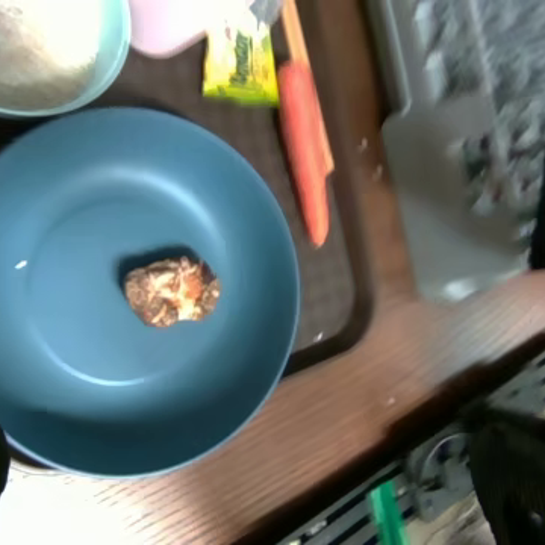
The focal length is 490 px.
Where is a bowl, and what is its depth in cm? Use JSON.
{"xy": [117, 189], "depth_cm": 30.2}
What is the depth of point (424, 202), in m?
0.417
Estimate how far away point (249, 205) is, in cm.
31.3
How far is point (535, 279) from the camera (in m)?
0.536
